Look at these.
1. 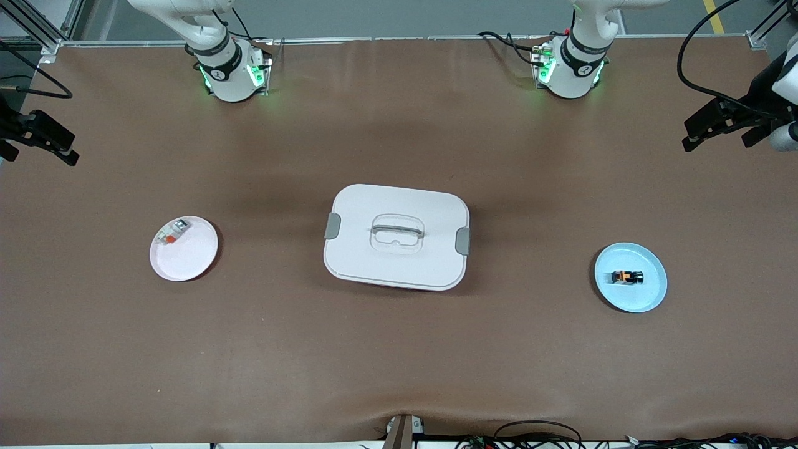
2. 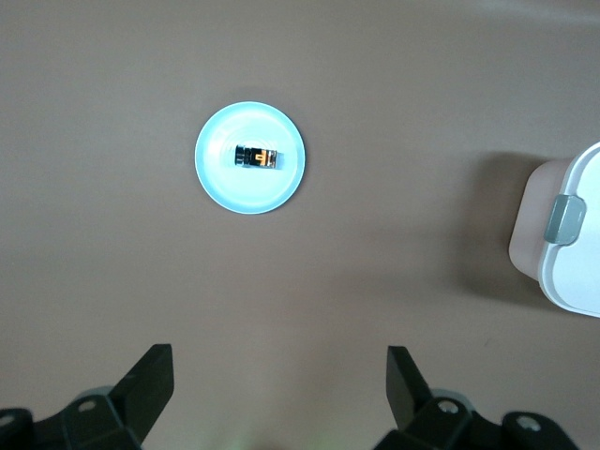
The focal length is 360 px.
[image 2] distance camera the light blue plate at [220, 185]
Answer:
62.6 cm
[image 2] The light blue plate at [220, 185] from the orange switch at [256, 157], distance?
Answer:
8.6 cm
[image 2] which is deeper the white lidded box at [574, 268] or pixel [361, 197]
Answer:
Pixel [361, 197]
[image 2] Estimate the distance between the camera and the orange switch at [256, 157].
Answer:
58.9 cm
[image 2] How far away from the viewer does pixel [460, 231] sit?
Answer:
63.5 cm
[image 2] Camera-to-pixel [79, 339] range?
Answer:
68.0 cm
